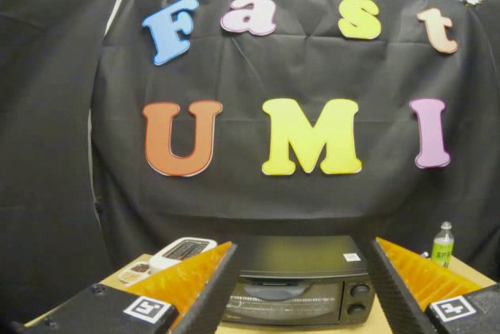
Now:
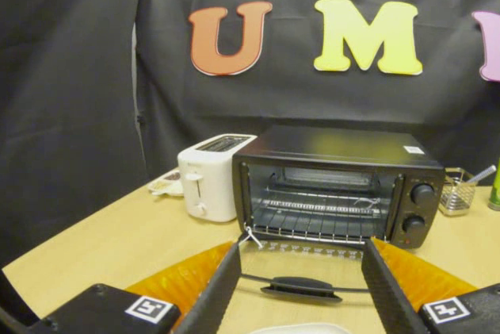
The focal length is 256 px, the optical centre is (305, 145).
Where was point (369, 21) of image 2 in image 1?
[313, 122]
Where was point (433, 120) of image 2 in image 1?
[372, 211]
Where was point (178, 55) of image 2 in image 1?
[133, 149]
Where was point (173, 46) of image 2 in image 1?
[128, 139]
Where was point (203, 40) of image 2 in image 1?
[156, 138]
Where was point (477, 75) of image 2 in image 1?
[413, 164]
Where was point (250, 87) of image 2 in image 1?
[202, 188]
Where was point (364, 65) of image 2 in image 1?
[308, 168]
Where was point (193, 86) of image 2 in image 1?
[149, 183]
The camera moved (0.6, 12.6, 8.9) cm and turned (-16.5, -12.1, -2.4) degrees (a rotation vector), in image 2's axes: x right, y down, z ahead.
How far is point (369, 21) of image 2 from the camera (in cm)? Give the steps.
Same point in image 1: (313, 122)
Lens distortion: too large to triangulate
Depth ≈ 71.2 cm
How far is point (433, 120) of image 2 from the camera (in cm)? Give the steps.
Same point in image 1: (372, 211)
Lens distortion: too large to triangulate
Depth ≈ 72.5 cm
